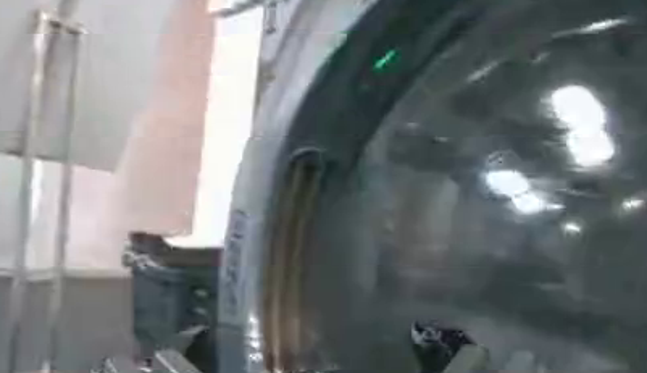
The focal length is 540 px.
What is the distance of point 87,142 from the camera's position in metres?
1.44

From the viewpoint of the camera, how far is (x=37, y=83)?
4.276 ft

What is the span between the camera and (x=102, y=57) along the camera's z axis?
141.9 centimetres

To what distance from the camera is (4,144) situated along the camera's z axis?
1.30 meters

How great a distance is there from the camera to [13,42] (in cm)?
126.1

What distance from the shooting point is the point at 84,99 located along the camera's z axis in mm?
1410

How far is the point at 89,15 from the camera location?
1373 mm
